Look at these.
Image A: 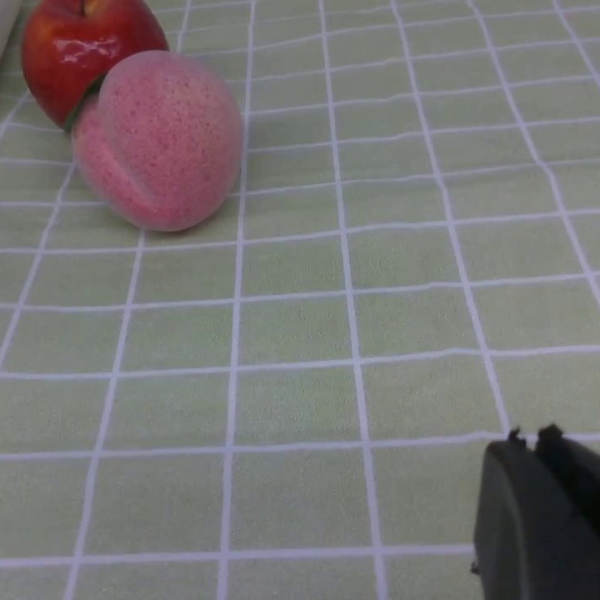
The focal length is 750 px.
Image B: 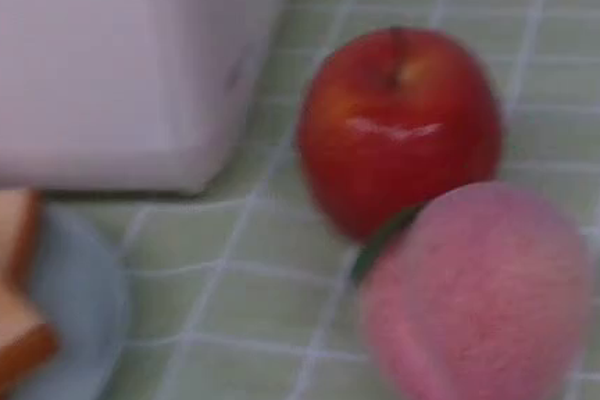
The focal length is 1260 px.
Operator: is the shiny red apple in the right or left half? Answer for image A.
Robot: left
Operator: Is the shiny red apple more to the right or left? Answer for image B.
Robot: right
